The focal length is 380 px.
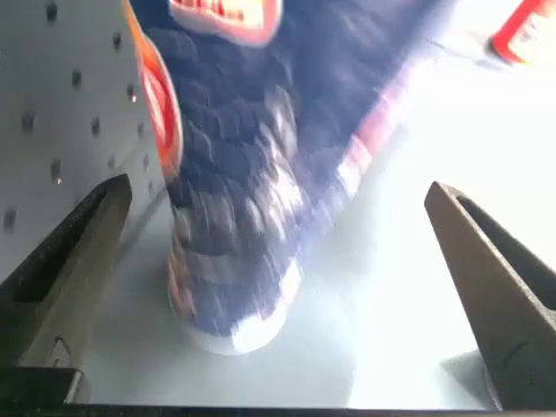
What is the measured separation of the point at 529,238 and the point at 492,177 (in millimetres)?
52

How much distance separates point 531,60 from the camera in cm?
39.3

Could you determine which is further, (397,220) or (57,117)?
(397,220)

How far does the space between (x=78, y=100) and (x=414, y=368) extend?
0.203 meters

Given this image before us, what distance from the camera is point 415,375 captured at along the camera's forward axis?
0.202 metres

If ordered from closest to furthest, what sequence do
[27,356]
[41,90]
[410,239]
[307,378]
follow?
[27,356]
[41,90]
[307,378]
[410,239]

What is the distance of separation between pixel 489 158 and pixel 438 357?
172mm

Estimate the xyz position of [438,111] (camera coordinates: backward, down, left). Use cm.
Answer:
(-32.7, -8.0, -13.3)

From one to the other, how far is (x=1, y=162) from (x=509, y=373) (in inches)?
5.82

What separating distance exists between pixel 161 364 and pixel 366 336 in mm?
110

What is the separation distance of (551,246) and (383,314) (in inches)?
5.45

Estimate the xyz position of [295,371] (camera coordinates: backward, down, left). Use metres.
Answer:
(-0.193, 0.083, -0.009)

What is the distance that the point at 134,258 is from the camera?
21.2 centimetres

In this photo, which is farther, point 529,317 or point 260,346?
point 260,346

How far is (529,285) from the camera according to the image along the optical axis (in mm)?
92

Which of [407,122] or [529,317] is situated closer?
[529,317]

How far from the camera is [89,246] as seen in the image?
0.094 m

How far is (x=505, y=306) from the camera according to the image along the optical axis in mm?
93

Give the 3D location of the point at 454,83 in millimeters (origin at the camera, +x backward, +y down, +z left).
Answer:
(-353, -112, -158)

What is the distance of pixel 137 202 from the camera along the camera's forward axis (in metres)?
0.208

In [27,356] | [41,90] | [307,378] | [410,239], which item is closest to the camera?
[27,356]

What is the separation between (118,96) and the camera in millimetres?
150

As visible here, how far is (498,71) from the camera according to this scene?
37.8cm
